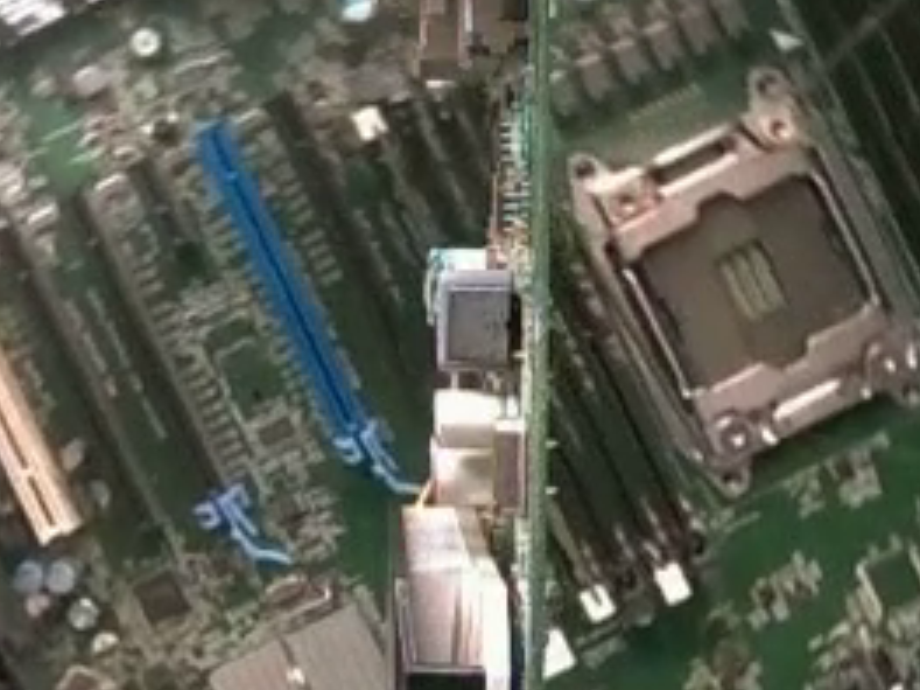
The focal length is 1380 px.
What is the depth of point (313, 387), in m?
0.374
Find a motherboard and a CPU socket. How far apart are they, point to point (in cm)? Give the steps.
Motherboard: at (138, 271), depth ≈ 37.5 cm
CPU socket: at (736, 271), depth ≈ 37.8 cm
Gap in the image plane ≈ 16.3 cm
Depth gap = 37.8 - 37.5 = 0.3 cm
Straight-line distance = sqrt(gap in the image plane^2 + depth gap^2) = sqrt(16.3^2 + 0.3^2) = 16.3 cm
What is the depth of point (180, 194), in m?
0.375
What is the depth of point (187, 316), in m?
0.375
